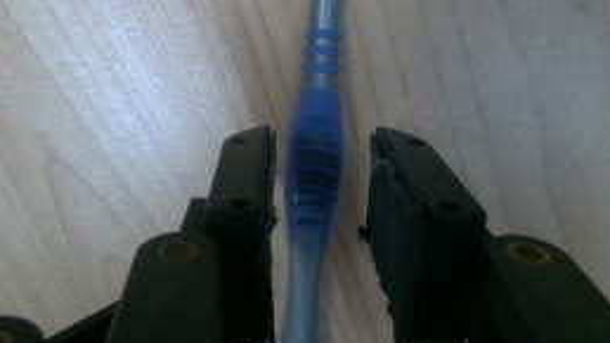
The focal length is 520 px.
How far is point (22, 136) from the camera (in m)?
0.125
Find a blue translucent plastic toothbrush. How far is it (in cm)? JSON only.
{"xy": [318, 162], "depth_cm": 9.6}
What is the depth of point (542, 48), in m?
0.118
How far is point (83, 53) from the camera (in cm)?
11.9
